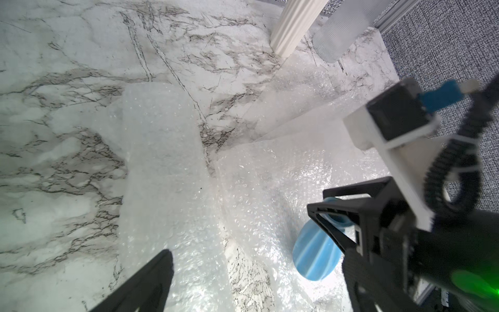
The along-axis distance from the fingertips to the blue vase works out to 8cm.
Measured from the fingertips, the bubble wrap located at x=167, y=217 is 10cm away.
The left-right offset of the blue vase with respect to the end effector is 7cm right.
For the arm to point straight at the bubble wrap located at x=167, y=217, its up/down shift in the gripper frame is 3cm down.
